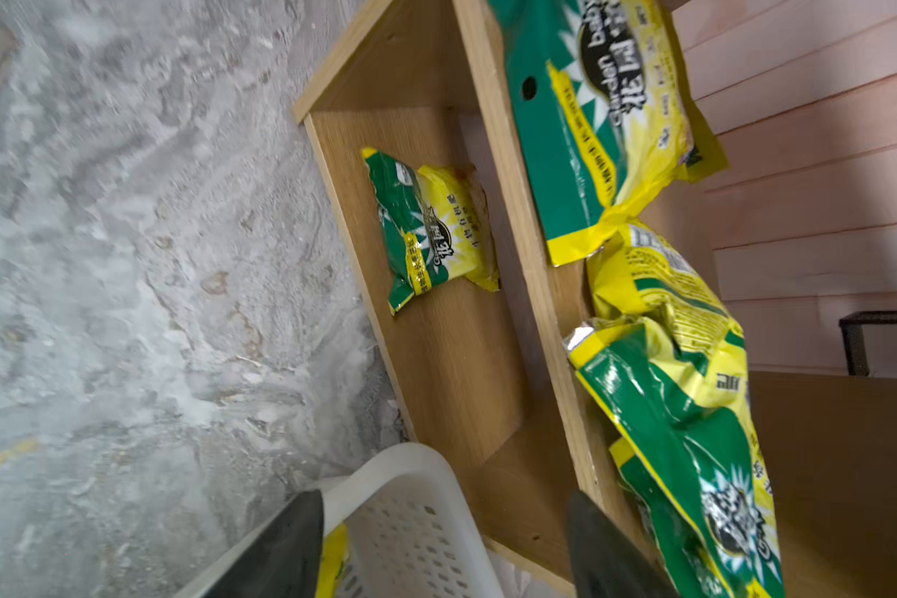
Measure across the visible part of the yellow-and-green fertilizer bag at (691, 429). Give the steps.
Real size ≈ 5.7 cm
Opposite edges: (616, 462), (748, 405)
Apparent size = sqrt((748 - 616)^2 + (462 - 405)^2) = 144 px
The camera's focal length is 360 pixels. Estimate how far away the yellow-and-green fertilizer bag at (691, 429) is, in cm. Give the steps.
Distance = focal length * real size / apparent size = 360 * 5.7 / 144 = 14.2 cm
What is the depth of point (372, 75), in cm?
23.1
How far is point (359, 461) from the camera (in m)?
0.280
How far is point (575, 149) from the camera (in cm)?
13.8
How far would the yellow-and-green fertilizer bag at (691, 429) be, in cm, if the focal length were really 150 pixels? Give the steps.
Distance = focal length * real size / apparent size = 150 * 5.7 / 144 = 5.9 cm
